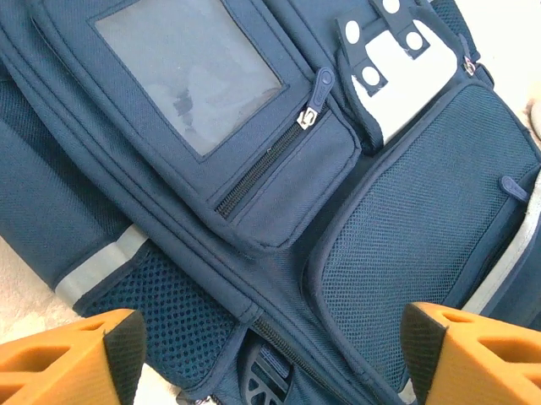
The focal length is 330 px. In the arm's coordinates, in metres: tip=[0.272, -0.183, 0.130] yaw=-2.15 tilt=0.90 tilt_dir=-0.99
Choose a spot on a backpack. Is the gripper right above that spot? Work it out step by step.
Backpack: at (279, 252)
Where the gripper would land: (201, 323)
Offset right in the picture ≈ 0.036 m
Offset up in the picture ≈ 0.035 m
Picture right, in the arm's axes = (cos(yaw), sin(yaw)) = (cos(-2.15), sin(-2.15)) = (-0.547, -0.837)
Picture up, in the arm's axes = (-sin(yaw), cos(yaw)) = (0.837, -0.547)
Move = offset right × picture right + offset up × picture up = 0.036 × (-0.547, -0.837) + 0.035 × (0.837, -0.547) = (0.010, -0.049) m
New position = tip + move = (0.272, -0.183) + (0.010, -0.049) = (0.282, -0.232) m
Distance to move = √(0.010² + (-0.049)²) = 0.050 m
Lined up (within 0.02 m)? 0.050 ≥ 0.02, so no
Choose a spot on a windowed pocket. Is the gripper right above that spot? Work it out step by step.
Windowed pocket: at (188, 72)
Where the gripper would land: (201, 323)
Offset right in the picture ≈ -0.021 m
Offset up in the picture ≈ 0.127 m
Picture right, in the arm's axes = (cos(yaw), sin(yaw)) = (cos(-2.15), sin(-2.15)) = (-0.547, -0.837)
Picture up, in the arm's axes = (-sin(yaw), cos(yaw)) = (0.837, -0.547)
Move = offset right × picture right + offset up × picture up = -0.021 × (-0.547, -0.837) + 0.127 × (0.837, -0.547) = (0.118, -0.052) m
New position = tip + move = (0.272, -0.183) + (0.118, -0.052) = (0.390, -0.235) m
Distance to move = √(0.118² + (-0.052)²) = 0.129 m
Lined up (within 0.02 m)? 0.129 ≥ 0.02, so no
